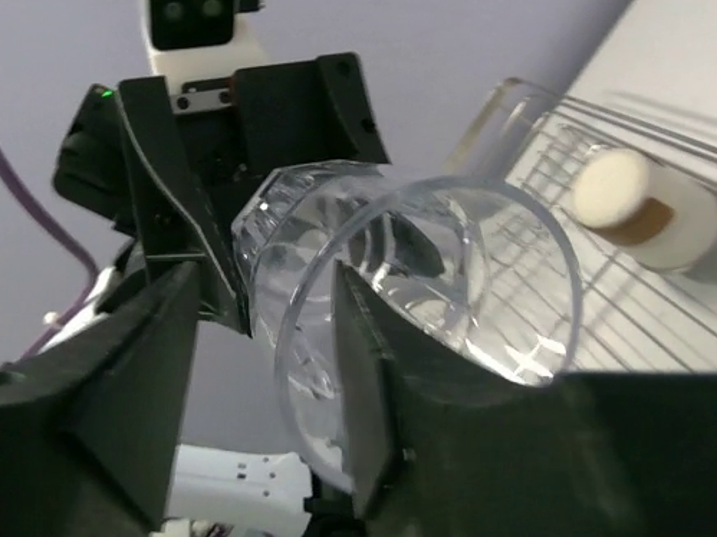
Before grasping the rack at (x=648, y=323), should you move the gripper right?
yes

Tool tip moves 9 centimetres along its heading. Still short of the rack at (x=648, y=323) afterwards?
yes

